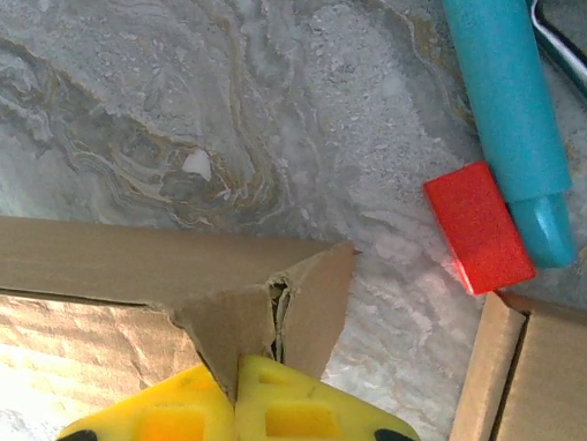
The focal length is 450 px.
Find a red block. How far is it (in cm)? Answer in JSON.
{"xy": [471, 209], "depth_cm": 21.6}
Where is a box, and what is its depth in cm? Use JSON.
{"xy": [524, 430], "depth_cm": 18.8}
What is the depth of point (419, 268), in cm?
25.2
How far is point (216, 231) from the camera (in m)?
0.294
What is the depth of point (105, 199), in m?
0.323
